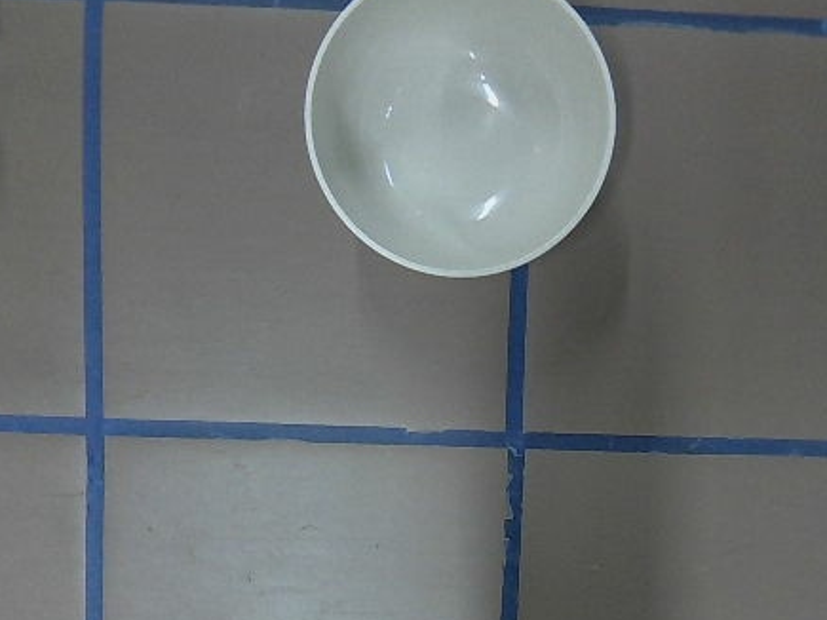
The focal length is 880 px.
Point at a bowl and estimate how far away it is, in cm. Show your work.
Pixel: (462, 115)
Edge pixels: (307, 127), (615, 127)
Span in pixels = 615 - 307 = 308 px
Real span ~ 15.6 cm
Depth = focal length * real span / span in pixels = 880 * 15.6 / 308 = 44.6 cm
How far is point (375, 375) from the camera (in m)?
0.503
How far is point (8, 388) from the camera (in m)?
0.496
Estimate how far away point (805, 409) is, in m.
0.513
